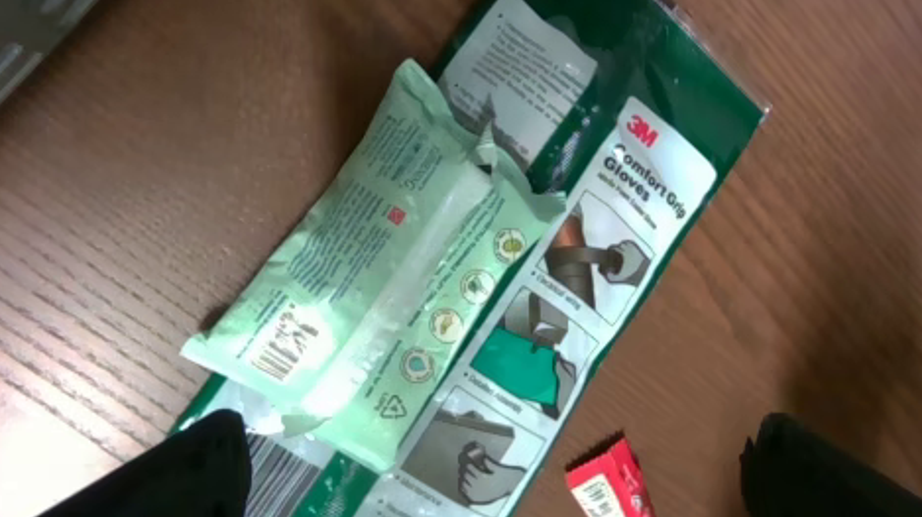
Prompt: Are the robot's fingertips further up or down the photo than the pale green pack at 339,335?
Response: Down

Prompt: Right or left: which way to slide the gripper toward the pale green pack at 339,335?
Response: Left

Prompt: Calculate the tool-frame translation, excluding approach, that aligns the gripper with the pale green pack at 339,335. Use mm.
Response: Left by 52 millimetres / down by 58 millimetres

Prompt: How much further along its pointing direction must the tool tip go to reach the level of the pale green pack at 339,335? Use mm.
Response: 107 millimetres

